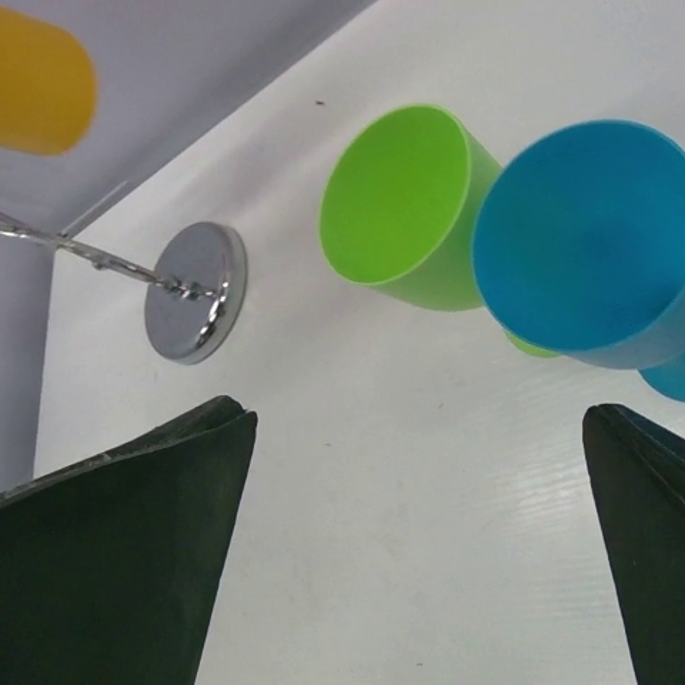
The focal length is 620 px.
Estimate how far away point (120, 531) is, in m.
0.09
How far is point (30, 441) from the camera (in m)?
0.83
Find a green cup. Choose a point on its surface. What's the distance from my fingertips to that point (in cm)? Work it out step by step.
Where the fingertips would meet: pixel (415, 415), depth ≈ 14.9 cm
Green cup: pixel (415, 170), depth ≈ 29.6 cm
Ahead = object depth - fingertip depth = 29.6 - 14.9 = 14.7 cm
Right of the fingertips ≈ -0.2 cm
Down from the fingertips ≈ -9.9 cm
Straight-line distance = √(ahead² + right² + down²) = √(14.7² + (-0.2)² + (-9.9)²) = 17.7 cm
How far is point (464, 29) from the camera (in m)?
0.49
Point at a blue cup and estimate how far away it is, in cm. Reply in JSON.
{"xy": [610, 284], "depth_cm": 28.1}
